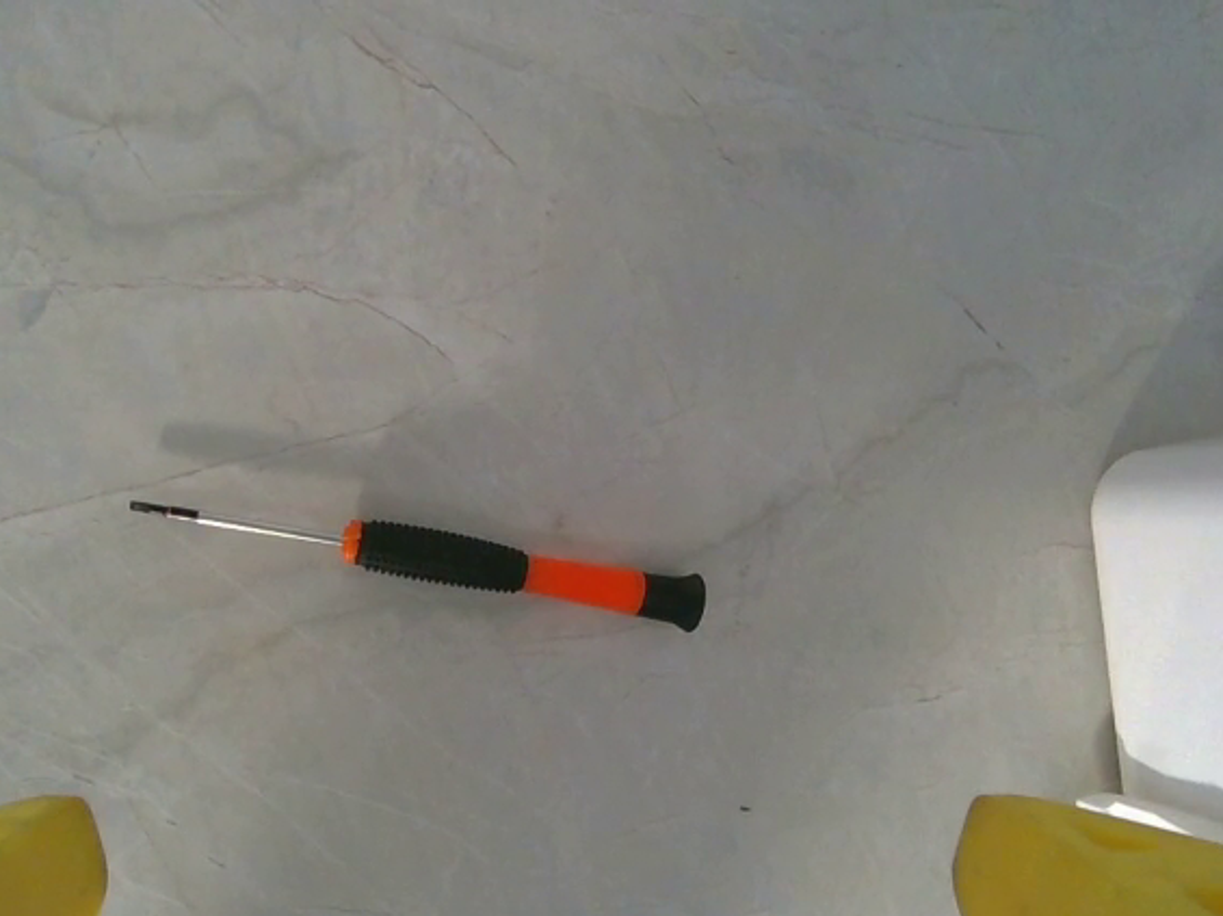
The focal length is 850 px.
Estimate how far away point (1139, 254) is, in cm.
26.7
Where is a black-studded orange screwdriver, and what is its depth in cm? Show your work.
Location: (401, 551)
Endpoints: (130, 505), (704, 605)
Size in the image = √((704 - 130)² + (605 - 505)²) = 583 px
Real size ≈ 14.8 cm
Distance from the camera = focal length · real size / size in the image = 850 · 14.8 / 583 = 21.6 cm
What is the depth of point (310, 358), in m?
0.21
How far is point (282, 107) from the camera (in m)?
0.21
